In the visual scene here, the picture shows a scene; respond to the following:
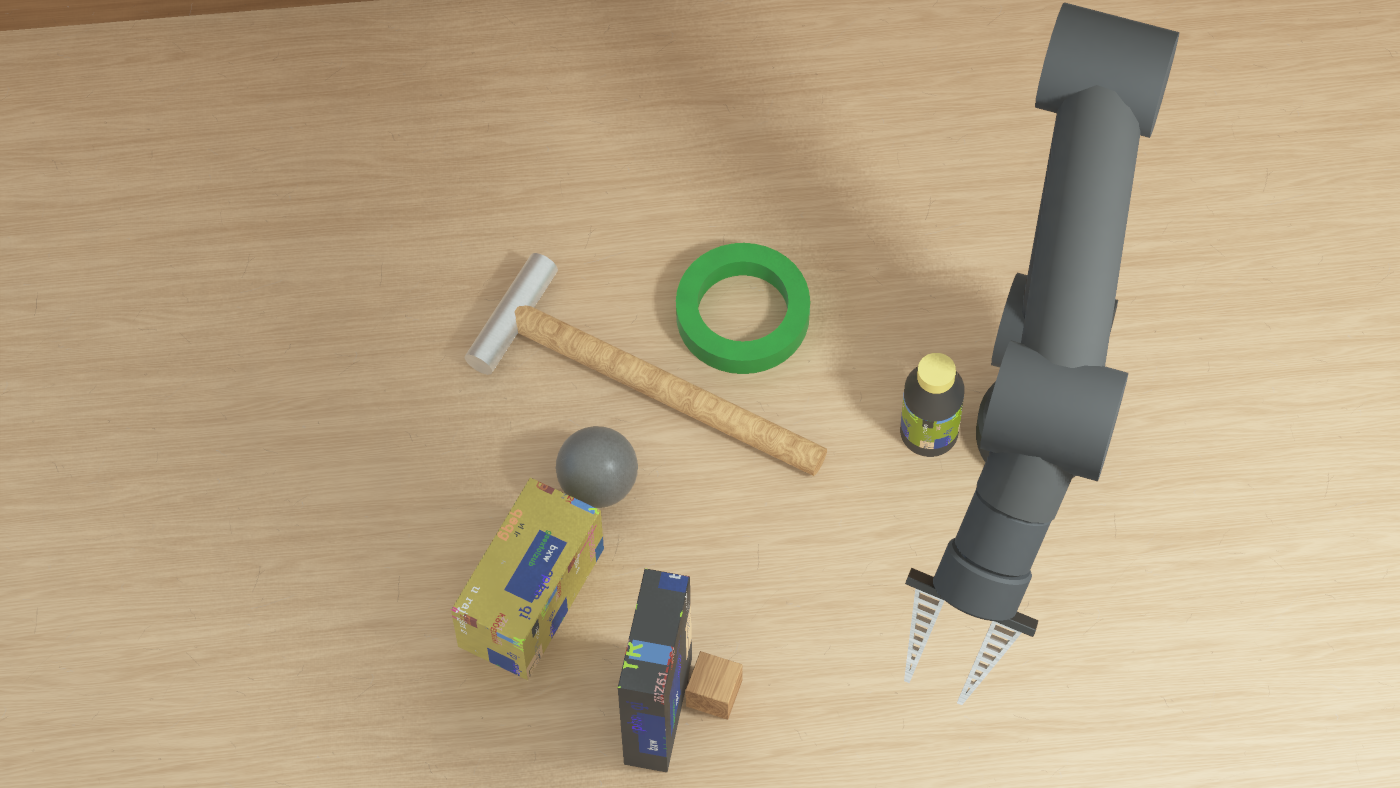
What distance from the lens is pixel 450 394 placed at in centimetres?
270.3

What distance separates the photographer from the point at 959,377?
261.4 centimetres

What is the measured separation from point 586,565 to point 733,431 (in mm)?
170

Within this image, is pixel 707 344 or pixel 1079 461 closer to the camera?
pixel 1079 461

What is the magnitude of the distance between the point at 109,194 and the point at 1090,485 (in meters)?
0.873

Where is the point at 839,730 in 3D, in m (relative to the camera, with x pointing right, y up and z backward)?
(0.110, -0.266, -2.564)

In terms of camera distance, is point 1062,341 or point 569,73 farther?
point 569,73

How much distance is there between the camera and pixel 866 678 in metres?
2.584

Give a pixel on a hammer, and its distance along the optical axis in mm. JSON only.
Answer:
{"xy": [626, 368], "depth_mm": 2685}

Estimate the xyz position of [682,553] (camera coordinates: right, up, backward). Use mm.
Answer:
(-14, -129, -2635)

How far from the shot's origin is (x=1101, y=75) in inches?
85.91

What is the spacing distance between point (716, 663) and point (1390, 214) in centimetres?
71.7

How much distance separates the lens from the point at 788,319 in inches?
106.50

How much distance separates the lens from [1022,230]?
9.087 feet

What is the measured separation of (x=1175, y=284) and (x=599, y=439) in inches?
20.37

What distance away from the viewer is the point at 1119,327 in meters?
2.726

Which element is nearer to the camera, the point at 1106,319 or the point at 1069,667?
the point at 1106,319

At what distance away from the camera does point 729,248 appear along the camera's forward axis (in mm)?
2736
